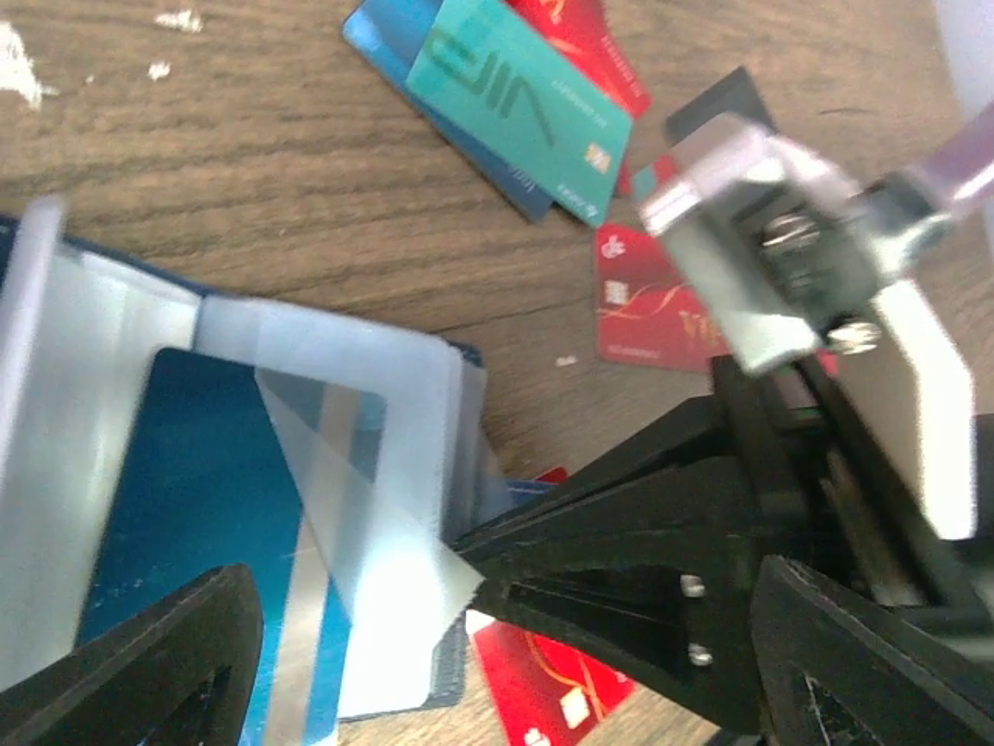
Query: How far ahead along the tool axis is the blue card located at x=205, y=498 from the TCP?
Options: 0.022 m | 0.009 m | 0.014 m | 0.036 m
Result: 0.036 m
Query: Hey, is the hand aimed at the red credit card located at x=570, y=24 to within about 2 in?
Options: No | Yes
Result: No
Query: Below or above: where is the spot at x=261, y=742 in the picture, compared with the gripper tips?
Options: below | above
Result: below
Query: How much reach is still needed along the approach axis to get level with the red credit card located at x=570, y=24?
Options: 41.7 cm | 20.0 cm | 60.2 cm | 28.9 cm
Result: 20.0 cm
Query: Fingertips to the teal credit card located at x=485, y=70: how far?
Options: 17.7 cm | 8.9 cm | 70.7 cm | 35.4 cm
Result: 17.7 cm
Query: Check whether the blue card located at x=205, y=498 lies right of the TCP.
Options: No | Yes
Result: No
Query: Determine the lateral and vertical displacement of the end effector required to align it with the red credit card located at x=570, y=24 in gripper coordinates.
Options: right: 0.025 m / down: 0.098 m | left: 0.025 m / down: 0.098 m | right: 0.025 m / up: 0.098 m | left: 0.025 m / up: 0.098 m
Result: right: 0.025 m / up: 0.098 m
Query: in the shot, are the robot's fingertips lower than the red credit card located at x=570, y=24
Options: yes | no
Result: yes
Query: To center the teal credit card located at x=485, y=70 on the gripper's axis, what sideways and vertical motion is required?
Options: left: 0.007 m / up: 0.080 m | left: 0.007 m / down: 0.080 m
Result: left: 0.007 m / up: 0.080 m
